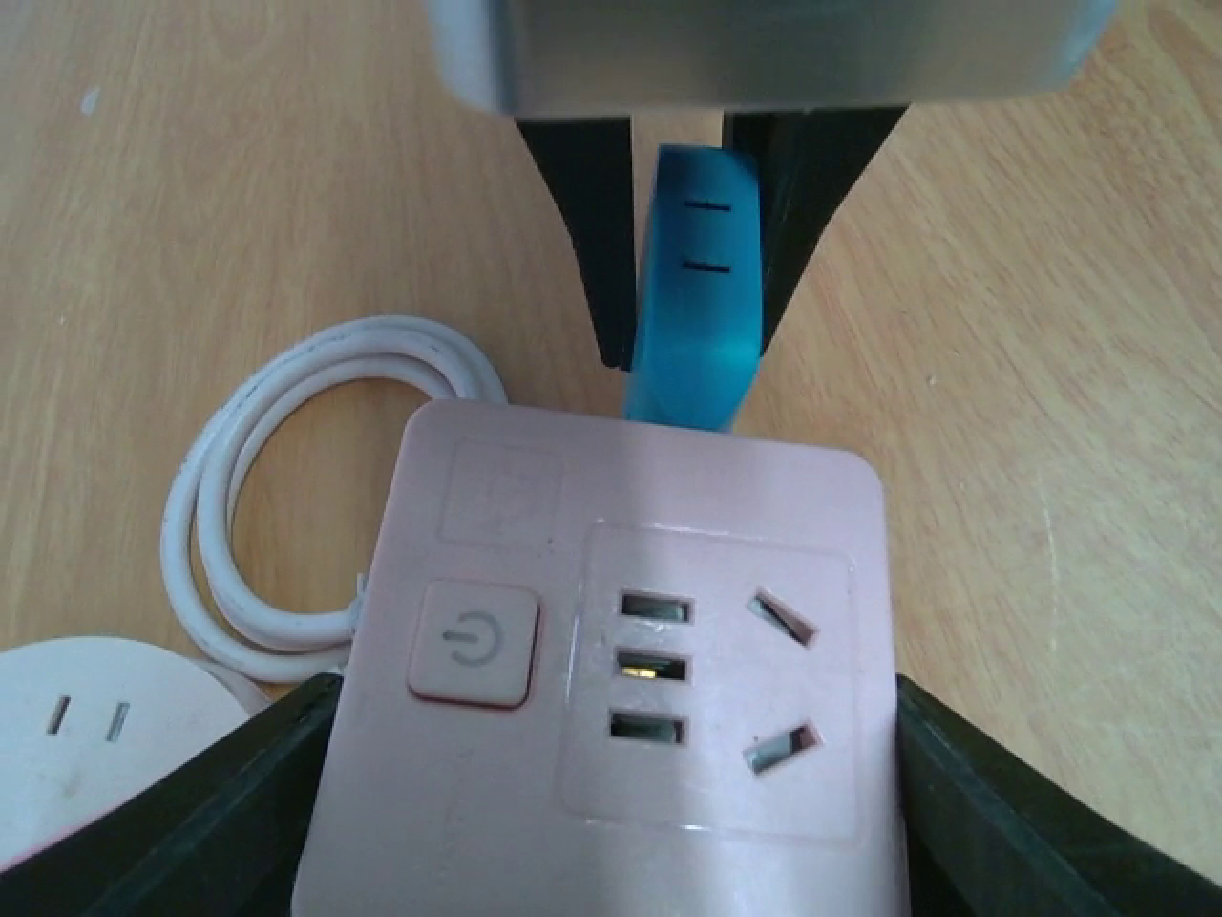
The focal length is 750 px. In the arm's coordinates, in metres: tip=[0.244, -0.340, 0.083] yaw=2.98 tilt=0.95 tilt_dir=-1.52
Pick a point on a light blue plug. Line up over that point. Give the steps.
Light blue plug: pixel (701, 276)
Spot straight below the gripper: (609, 717)
Error right in the image ≈ 0.016 m
Error up in the image ≈ 0.059 m
Image right, in the arm's axes = (cos(yaw), sin(yaw)) = (cos(2.98), sin(2.98)) = (-0.987, 0.161)
Image up, in the arm's axes = (-sin(yaw), cos(yaw)) = (-0.161, -0.987)
Move = error right × image right + error up × image up = 0.016 × (-0.987, 0.161) + 0.059 × (-0.161, -0.987) = (-0.025, -0.056) m
Target = tip + move = (0.244, -0.340) + (-0.025, -0.056) = (0.219, -0.396) m
Distance to move = √((-0.025)² + (-0.056)²) = 0.061 m
Lined up already (within 0.02 m)? 0.061 ≥ 0.02, so no
